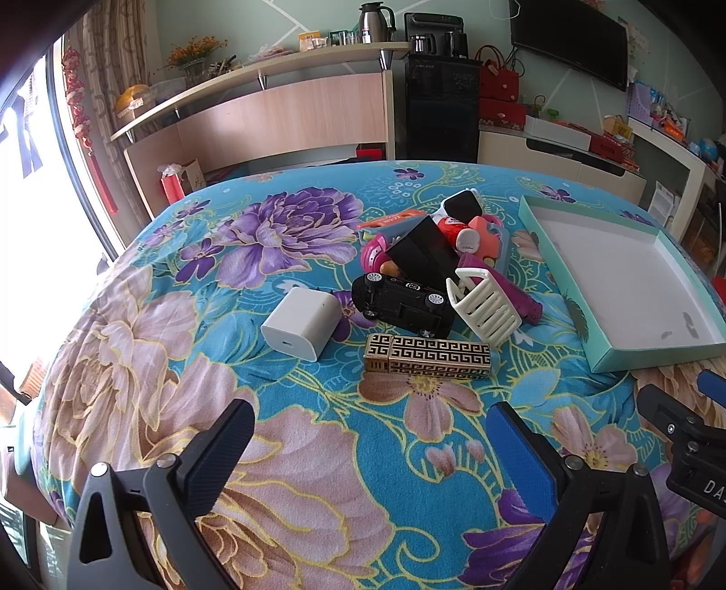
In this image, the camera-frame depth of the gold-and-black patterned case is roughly 6.4 inches.
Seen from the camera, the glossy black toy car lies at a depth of 7.1 inches.
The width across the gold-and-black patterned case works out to 0.9 inches.
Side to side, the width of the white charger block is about 1.7 inches.
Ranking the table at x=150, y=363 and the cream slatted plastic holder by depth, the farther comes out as the table.
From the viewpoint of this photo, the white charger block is 6.8 inches away.
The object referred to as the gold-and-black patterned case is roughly 3.1 inches long.
